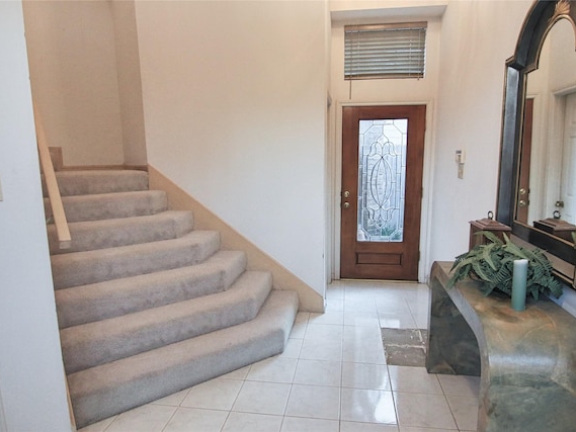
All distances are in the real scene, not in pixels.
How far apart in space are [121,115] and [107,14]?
1055mm

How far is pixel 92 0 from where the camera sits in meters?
3.77

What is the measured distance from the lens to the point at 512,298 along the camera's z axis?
1422mm

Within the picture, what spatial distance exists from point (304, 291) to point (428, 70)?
2.63 metres

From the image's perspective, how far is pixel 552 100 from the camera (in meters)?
1.61

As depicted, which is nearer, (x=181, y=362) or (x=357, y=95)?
(x=181, y=362)

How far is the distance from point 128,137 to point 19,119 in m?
2.28

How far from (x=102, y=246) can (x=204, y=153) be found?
1.18m

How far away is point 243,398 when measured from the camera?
7.02 feet

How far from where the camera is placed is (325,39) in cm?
314

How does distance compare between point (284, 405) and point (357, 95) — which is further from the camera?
point (357, 95)

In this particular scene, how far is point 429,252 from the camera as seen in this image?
394 centimetres

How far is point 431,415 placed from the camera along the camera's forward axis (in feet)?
6.37

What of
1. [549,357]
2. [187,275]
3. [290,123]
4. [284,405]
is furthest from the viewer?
[290,123]

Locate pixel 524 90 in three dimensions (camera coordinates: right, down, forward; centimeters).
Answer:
(125, -66, 186)

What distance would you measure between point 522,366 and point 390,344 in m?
1.55

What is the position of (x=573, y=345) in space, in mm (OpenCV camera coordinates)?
(1006, 457, 1237)

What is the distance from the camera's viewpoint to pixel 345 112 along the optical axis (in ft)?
12.8

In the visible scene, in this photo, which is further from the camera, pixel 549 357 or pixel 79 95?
pixel 79 95

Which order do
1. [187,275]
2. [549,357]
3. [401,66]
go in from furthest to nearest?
[401,66] > [187,275] > [549,357]

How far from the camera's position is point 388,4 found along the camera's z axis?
136 inches

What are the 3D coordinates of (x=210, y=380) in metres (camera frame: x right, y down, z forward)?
(-0.50, 1.06, 2.31)

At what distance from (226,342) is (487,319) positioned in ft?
5.32
